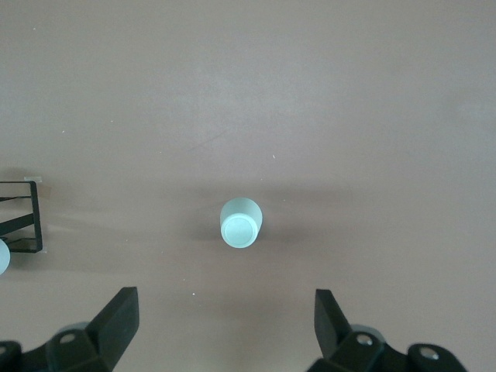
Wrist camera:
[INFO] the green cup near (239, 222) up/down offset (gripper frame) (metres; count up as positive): -0.03
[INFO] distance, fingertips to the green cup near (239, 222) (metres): 0.29
